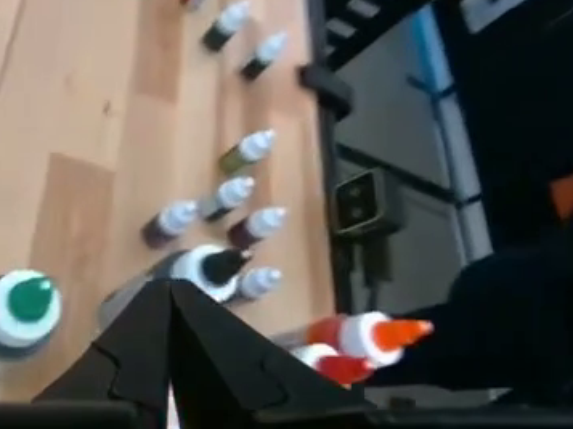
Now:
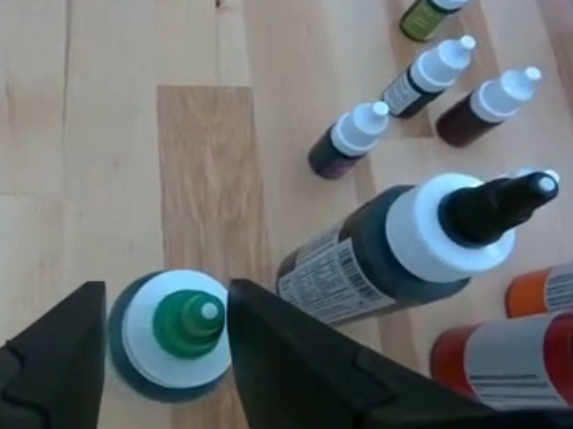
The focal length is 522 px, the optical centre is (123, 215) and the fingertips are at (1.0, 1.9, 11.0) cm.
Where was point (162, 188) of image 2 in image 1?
[37, 223]
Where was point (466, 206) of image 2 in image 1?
[213, 263]
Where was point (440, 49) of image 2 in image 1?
[235, 182]
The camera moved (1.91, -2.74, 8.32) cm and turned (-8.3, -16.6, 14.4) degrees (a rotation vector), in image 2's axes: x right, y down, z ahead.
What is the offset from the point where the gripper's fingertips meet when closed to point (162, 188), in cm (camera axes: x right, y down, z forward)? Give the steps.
Same point in image 1: (37, 223)
Lens distortion: small
Corrected for the turn = (37, 223) rotated by (8.3, 16.6, -14.4) degrees = (183, 150)
Parallax in y = 150 − 188 = -38 px
Pixels from centre = 150 − 215 = -65 px
Depth = (focal length × move down − pixels from centre × move ahead) / parallax = (522 × (-2.74) − (-65) × 8.32) / (-38) = (-1430.28 − (-540.8)) / (-38) = -889.48 / (-38) = 23.4 cm
Right of the camera = (x − centre x) × depth / focal length = (162 − 123) × 23.4 / 522 = 1.7 cm
Down from the camera = (y − centre y) × depth / focal length = (188 − 215) × 23.4 / 522 = -1.2 cm
Offset = (right, down, depth) − fingertips = (1.7, -1.2, 23.4) − (1.0, 1.9, 11.0) = (0.7, -3.1, 12.4) cm
If I closed now, would that point be between the fingertips? no
